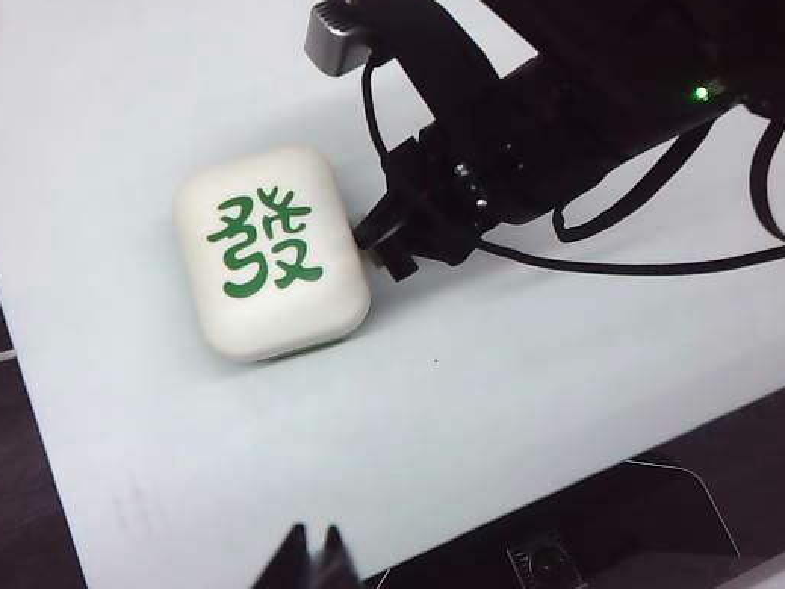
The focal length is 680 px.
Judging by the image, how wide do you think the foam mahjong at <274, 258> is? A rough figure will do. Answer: 8 cm
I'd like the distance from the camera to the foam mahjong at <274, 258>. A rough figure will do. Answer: 34 cm
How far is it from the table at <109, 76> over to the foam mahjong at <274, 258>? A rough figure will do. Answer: 18 cm
